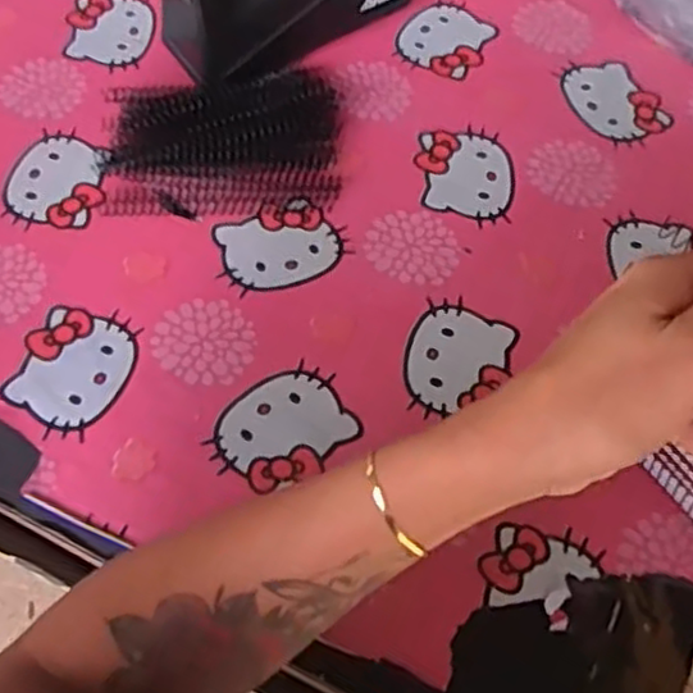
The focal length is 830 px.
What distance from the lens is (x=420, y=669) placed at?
1.533 ft

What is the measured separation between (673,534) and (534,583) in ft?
0.30

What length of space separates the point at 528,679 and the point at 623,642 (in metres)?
0.06

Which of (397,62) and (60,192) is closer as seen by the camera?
(60,192)

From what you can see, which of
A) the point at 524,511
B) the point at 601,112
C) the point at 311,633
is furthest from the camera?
the point at 601,112

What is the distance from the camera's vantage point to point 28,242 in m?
0.58

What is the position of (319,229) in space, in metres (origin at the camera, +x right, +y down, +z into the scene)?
(-0.020, -0.085, 0.599)

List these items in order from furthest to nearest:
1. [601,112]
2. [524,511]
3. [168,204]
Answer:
[601,112]
[168,204]
[524,511]

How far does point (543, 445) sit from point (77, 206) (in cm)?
42.7

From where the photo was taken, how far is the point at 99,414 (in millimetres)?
527

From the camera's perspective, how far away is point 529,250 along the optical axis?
0.60 m

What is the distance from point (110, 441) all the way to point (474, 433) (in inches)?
11.57

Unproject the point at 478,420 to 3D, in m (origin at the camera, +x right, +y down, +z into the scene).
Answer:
(0.047, 0.026, 0.300)

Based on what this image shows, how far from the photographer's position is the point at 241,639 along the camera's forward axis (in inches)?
13.36

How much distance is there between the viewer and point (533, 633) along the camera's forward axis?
0.48 meters

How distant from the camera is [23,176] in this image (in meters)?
0.61

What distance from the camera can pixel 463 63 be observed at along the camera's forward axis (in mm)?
686

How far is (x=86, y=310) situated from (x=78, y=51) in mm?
249

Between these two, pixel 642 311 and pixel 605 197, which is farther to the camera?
pixel 605 197

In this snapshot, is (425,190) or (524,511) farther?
(425,190)

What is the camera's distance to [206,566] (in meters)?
0.34

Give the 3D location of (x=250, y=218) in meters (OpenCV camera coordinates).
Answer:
(-0.070, -0.093, 0.599)

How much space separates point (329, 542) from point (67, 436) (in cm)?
25.7
